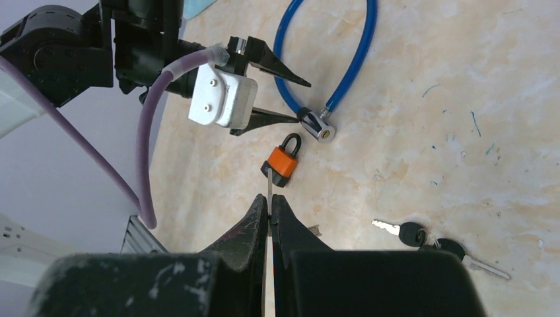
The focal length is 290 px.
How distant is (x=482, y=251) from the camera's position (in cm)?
22.9

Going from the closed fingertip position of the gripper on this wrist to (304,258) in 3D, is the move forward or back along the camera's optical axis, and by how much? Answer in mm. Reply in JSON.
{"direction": "back", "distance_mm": 115}

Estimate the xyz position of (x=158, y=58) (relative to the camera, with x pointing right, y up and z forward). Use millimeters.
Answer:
(-117, 98, 274)

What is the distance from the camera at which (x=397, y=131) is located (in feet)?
0.977

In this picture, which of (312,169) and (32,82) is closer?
(32,82)

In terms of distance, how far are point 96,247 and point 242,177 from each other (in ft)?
1.873

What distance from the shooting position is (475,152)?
0.245 metres

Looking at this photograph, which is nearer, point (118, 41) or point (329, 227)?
point (118, 41)

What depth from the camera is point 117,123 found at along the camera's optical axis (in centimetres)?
74.6

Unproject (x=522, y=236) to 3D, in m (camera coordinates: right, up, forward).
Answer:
(0.183, -0.058, 0.213)

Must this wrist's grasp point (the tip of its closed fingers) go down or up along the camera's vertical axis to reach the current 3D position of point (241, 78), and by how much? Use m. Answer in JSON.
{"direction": "up", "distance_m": 0.081}

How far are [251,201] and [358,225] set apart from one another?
188 millimetres

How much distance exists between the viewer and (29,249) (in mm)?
373

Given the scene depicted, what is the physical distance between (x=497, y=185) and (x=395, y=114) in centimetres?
11.4

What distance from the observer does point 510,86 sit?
235 millimetres

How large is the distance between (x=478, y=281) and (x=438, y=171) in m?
0.095

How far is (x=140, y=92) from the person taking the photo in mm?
769

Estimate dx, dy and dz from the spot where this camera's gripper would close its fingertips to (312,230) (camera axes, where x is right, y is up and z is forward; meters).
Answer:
(0.043, -0.066, 0.205)

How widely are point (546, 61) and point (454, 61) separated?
0.218ft

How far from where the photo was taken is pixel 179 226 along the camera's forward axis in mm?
599

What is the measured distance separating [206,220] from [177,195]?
138 millimetres

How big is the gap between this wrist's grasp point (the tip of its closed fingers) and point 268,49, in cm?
18.3

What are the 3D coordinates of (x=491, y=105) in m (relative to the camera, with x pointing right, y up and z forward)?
(0.181, 0.047, 0.242)

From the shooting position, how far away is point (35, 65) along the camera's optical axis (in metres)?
0.231

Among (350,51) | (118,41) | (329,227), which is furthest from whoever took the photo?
(350,51)

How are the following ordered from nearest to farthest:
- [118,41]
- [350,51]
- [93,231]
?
1. [118,41]
2. [350,51]
3. [93,231]

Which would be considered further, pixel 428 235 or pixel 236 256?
pixel 428 235
